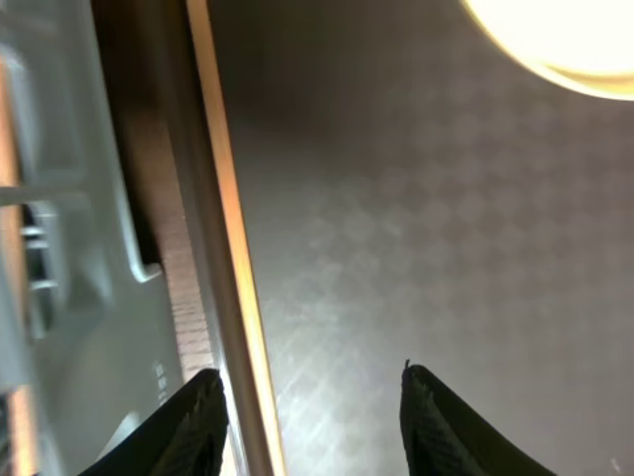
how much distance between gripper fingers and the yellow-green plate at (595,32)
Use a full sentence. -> Measured from the fingertips, the yellow-green plate at (595,32) is 19.9 cm away.
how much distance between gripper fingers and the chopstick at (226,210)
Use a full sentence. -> Measured from the fingertips, the chopstick at (226,210) is 10.2 cm away.
